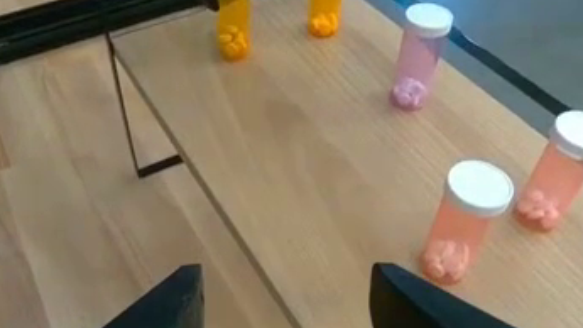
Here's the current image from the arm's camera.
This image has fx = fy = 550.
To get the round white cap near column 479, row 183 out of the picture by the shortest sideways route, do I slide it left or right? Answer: right
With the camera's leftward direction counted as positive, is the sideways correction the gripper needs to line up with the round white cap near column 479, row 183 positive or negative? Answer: negative
